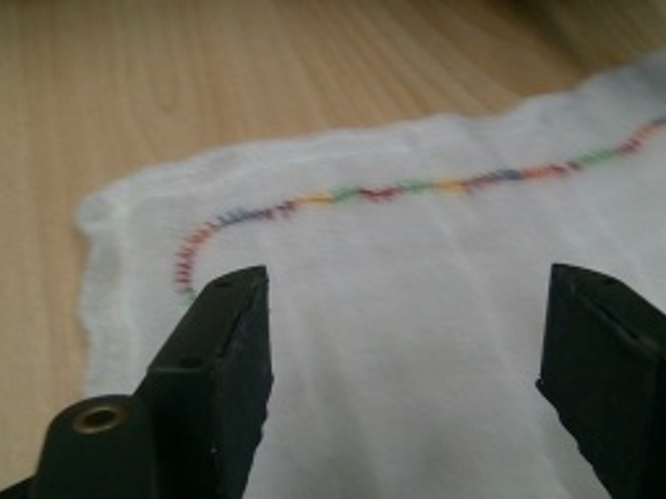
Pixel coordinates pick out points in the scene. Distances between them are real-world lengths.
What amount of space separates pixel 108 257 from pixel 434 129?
0.355 feet

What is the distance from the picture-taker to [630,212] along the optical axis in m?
0.171

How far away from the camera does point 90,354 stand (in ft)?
0.474

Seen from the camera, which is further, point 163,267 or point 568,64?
point 568,64

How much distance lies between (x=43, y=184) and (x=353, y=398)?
0.113m

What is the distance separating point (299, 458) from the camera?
13.1 cm

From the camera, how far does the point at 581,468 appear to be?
0.130 m

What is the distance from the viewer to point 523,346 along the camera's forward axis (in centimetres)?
14.7

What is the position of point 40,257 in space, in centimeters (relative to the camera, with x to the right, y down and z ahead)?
(-8.0, 0.2, 16.0)

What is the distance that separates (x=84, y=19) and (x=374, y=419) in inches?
7.03

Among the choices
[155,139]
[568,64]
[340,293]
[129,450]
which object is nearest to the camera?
[129,450]

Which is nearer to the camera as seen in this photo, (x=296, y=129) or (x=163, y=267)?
(x=163, y=267)

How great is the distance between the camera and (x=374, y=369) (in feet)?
0.469

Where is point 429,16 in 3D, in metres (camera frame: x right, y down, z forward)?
(0.037, -0.089, 0.219)

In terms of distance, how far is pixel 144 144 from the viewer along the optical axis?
0.182 metres

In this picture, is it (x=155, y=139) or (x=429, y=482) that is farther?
(x=155, y=139)

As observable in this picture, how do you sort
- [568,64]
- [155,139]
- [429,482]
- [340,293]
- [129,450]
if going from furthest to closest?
[568,64], [155,139], [340,293], [429,482], [129,450]

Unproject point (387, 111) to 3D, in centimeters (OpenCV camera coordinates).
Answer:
(1.9, -4.6, 19.2)

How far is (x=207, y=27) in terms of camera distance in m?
0.213

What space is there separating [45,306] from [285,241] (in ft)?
0.214

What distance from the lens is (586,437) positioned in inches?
3.24

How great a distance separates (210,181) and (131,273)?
1.44 inches

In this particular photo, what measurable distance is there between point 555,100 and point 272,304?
12.3cm
